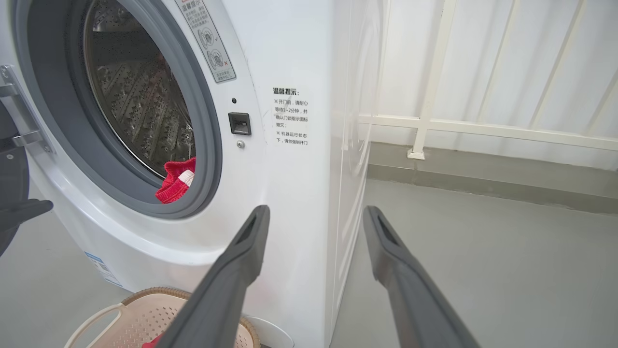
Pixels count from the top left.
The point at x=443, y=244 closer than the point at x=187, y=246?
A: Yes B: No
B
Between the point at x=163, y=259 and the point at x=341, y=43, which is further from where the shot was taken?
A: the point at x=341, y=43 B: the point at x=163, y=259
B
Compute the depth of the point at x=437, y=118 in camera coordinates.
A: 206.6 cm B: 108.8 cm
B
